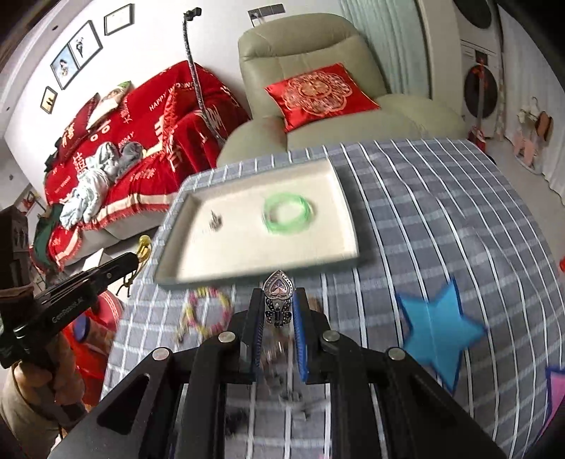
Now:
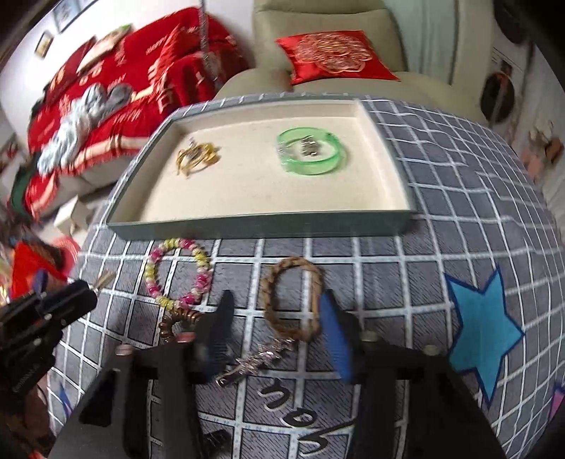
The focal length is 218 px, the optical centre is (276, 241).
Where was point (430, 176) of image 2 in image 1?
[389, 211]
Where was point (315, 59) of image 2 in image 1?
[302, 104]
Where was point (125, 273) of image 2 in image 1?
[170, 315]
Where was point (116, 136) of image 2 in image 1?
[134, 193]
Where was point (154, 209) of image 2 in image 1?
[186, 267]
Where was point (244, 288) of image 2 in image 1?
hidden
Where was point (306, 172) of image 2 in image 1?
[286, 231]
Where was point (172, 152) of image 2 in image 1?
[192, 219]
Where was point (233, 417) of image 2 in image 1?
[248, 398]
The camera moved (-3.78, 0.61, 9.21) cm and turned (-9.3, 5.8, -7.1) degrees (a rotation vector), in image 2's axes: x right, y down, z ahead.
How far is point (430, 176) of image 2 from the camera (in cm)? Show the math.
Same point in image 1: (389, 211)
Lens distortion: too large to triangulate
Estimated depth ≈ 19.8 cm
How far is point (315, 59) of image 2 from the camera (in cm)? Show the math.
Same point in image 1: (302, 104)
Lens distortion: too large to triangulate
Estimated depth ≈ 58.5 cm
